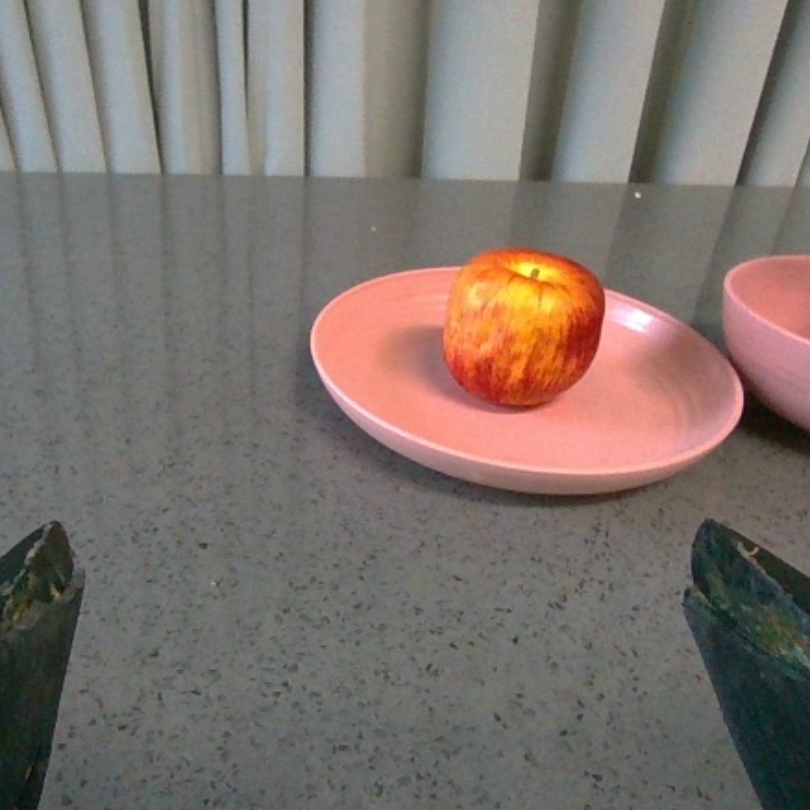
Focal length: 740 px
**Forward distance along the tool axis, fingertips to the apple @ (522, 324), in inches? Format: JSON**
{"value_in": 7.8}

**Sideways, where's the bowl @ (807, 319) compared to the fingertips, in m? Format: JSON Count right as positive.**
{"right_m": 0.259}

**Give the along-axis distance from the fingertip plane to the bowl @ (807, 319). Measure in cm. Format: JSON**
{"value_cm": 27.3}

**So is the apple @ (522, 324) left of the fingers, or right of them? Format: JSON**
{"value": "right"}

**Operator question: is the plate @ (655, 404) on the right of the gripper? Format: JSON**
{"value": true}

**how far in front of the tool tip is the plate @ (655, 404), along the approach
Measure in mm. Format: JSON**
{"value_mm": 216}

